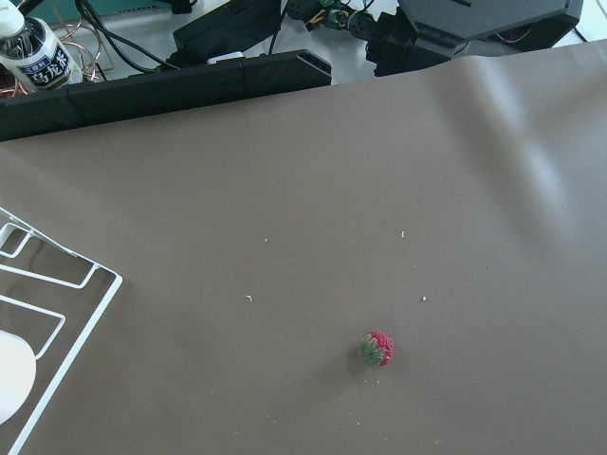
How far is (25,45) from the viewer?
431mm

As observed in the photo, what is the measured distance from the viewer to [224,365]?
42.0cm

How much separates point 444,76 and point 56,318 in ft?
1.68

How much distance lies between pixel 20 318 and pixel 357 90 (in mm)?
437

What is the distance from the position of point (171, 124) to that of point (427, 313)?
0.35m

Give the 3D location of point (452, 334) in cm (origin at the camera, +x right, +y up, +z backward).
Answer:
(14.9, -10.4, -44.2)

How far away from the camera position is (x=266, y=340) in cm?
43.0

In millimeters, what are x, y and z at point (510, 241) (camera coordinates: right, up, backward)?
(225, -12, -480)

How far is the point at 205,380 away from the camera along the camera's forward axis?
414 mm

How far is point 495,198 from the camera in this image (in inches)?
19.54

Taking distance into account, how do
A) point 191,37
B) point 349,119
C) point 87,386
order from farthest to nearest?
point 191,37 > point 349,119 > point 87,386

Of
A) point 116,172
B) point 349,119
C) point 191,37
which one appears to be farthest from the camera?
point 191,37

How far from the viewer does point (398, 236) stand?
47.5cm

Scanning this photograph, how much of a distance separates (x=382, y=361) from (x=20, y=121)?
451 mm

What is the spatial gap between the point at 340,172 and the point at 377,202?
5.2 centimetres

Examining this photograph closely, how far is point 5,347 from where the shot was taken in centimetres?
31.2

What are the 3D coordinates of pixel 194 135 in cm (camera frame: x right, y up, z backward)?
(-12.4, 10.8, -50.3)

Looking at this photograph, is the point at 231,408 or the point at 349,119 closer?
the point at 231,408

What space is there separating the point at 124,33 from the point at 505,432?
713 millimetres

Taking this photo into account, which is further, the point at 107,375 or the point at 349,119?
the point at 349,119

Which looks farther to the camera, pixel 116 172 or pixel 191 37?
pixel 191 37

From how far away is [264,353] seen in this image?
1.396 ft

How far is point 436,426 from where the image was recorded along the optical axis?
1.351 feet
